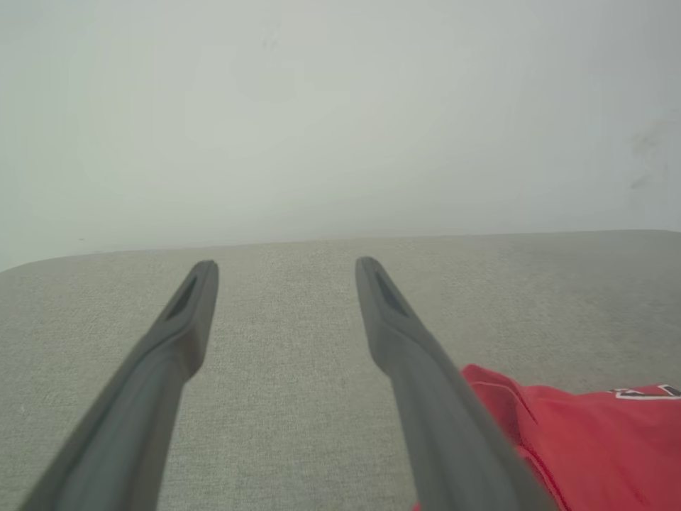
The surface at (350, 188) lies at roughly 26 inches from the camera.
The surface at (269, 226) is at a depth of 27 inches.
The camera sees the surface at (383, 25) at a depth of 21 inches.
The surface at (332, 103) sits 23 inches from the camera.
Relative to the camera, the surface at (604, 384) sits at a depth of 11 inches.
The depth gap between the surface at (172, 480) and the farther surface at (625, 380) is 4 inches.
